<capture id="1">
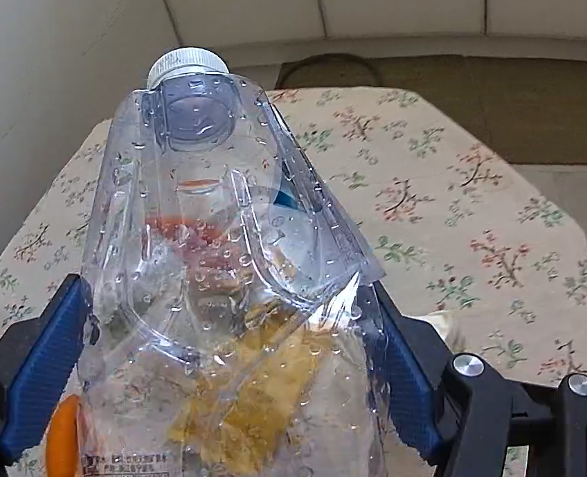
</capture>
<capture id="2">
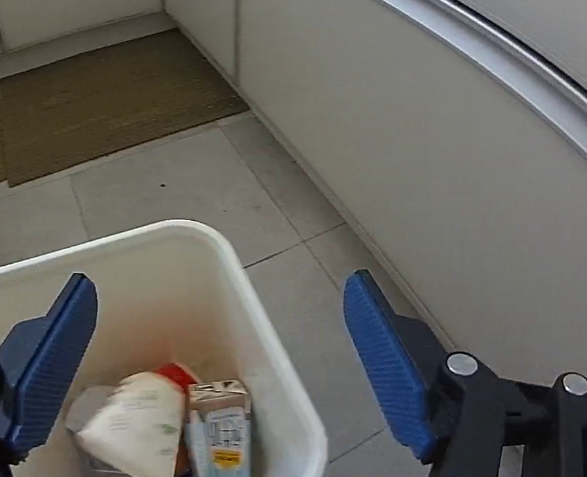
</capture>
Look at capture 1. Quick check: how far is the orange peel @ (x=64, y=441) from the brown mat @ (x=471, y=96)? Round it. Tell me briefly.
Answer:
roughly 0.94m
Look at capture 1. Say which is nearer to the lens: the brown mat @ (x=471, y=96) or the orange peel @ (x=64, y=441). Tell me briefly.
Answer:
The orange peel, I think.
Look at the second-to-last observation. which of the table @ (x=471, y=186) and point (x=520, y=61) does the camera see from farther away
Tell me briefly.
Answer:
I'd go with point (x=520, y=61).
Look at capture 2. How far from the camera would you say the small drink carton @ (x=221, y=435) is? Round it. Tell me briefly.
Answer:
That's 0.36m.
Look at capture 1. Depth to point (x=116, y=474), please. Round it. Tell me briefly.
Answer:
Close to 0.08m.
